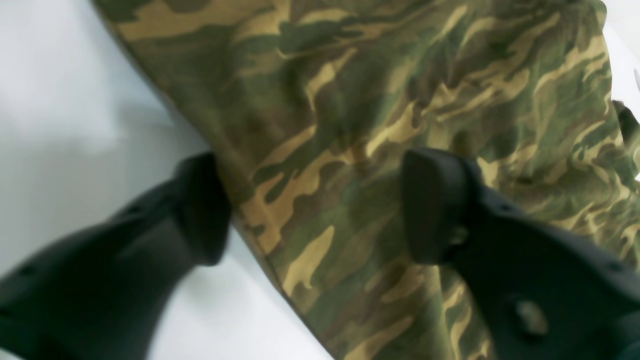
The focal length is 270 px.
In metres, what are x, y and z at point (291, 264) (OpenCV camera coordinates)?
(-0.015, 0.036, 0.119)

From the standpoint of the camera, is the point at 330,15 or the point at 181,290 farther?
the point at 330,15

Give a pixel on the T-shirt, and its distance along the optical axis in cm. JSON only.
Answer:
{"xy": [375, 100], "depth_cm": 13.7}

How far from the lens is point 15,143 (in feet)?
0.300

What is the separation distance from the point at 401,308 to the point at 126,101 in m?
0.151

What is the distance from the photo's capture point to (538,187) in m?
0.188

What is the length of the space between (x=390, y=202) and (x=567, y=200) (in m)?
0.152

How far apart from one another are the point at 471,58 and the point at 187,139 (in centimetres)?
17.9

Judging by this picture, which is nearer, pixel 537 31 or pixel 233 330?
pixel 233 330

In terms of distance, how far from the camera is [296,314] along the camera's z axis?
4.76 inches

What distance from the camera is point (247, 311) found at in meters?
0.113

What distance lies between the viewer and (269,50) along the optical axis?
0.421 ft

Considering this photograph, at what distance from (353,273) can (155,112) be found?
0.111 m

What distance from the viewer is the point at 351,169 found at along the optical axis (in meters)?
0.132

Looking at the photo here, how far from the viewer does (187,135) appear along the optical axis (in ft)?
0.377

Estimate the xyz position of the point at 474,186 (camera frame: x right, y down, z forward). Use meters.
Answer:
(0.042, 0.001, 0.076)

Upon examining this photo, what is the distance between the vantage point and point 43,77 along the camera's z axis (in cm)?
9.8

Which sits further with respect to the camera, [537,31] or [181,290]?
[537,31]
